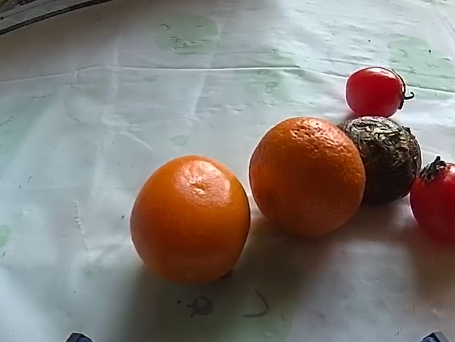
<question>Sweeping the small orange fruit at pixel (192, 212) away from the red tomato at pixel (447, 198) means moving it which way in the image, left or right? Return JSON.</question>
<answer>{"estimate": "left"}</answer>
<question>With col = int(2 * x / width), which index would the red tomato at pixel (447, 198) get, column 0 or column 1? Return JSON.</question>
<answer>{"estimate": "column 1"}</answer>
